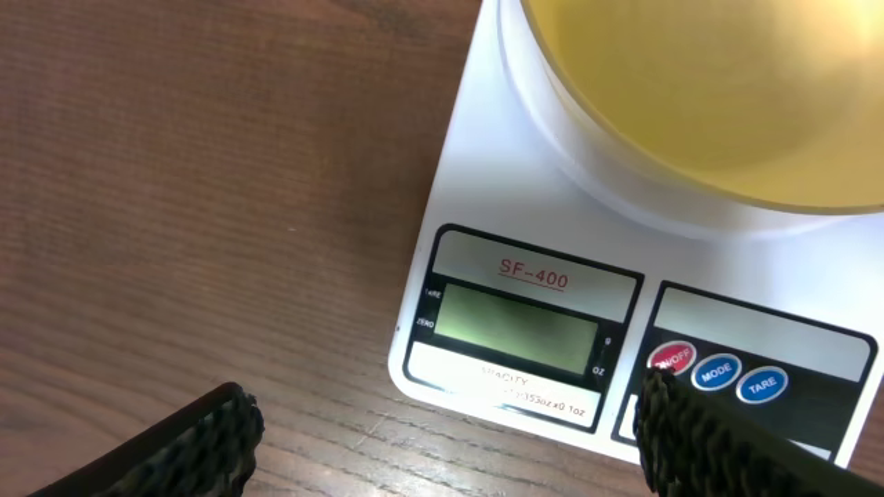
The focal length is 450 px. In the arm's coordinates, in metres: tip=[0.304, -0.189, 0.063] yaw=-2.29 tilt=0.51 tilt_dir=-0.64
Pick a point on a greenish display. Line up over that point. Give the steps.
Greenish display: at (518, 325)
Going straight down, the gripper lands at: (448, 358)
Gap right in the image ≈ 0.023 m
Gap up in the image ≈ 0.012 m
Image right, in the arm's axes = (cos(yaw), sin(yaw)) = (cos(-2.29), sin(-2.29)) = (-0.659, -0.752)
Image up, in the arm's axes = (-sin(yaw), cos(yaw)) = (0.752, -0.659)
Move = gap right · image right + gap up · image up = 0.023 · (-0.659, -0.752) + 0.012 · (0.752, -0.659) = (-0.006, -0.025) m
New position = tip + move = (0.304, -0.189) + (-0.006, -0.025) = (0.298, -0.214) m
Distance to move = √((-0.006)² + (-0.025)²) = 0.026 m
Lined up before moving (within 0.02 m)? 0.026 ≥ 0.02, so no
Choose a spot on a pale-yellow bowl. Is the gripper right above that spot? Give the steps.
Pale-yellow bowl: at (691, 95)
Going straight down, the gripper lands at: (448, 358)
Gap right in the image ≈ 0.070 m
Gap up in the image ≈ 0.081 m
Image right, in the arm's axes = (cos(yaw), sin(yaw)) = (cos(-2.29), sin(-2.29)) = (-0.659, -0.752)
Image up, in the arm's axes = (-sin(yaw), cos(yaw)) = (0.752, -0.659)
Move = gap right · image right + gap up · image up = 0.070 · (-0.659, -0.752) + 0.081 · (0.752, -0.659) = (0.015, -0.106) m
New position = tip + move = (0.304, -0.189) + (0.015, -0.106) = (0.319, -0.295) m
Distance to move = √(0.015² + (-0.106)²) = 0.107 m
Lined up (within 0.02 m)? 0.107 ≥ 0.02, so no
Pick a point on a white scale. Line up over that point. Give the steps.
White scale: at (482, 207)
Going straight down, the gripper lands at: (448, 358)
Gap right in the image ≈ 0.010 m
Gap up in the image ≈ 0.050 m
Image right, in the arm's axes = (cos(yaw), sin(yaw)) = (cos(-2.29), sin(-2.29)) = (-0.659, -0.752)
Image up, in the arm's axes = (-sin(yaw), cos(yaw)) = (0.752, -0.659)
Move = gap right · image right + gap up · image up = 0.010 · (-0.659, -0.752) + 0.050 · (0.752, -0.659) = (0.031, -0.040) m
New position = tip + move = (0.304, -0.189) + (0.031, -0.040) = (0.335, -0.229) m
Distance to move = √(0.031² + (-0.040)²) = 0.051 m
Lined up before moving (within 0.02 m)? 0.051 ≥ 0.02, so no
